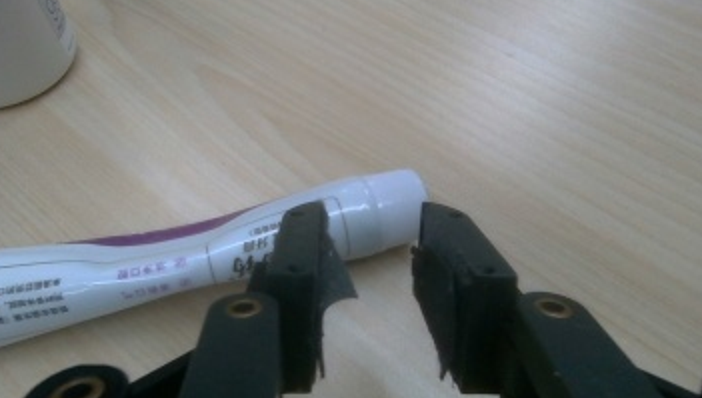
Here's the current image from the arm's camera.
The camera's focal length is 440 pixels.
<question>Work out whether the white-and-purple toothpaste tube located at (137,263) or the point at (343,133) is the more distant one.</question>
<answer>point at (343,133)</answer>
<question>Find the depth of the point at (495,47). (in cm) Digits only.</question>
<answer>24.8</answer>
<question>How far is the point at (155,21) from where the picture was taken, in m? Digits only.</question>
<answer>0.238</answer>
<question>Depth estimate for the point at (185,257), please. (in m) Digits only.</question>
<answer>0.133</answer>
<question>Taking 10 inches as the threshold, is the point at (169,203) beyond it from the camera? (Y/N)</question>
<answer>N</answer>
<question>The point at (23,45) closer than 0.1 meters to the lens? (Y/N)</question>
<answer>N</answer>
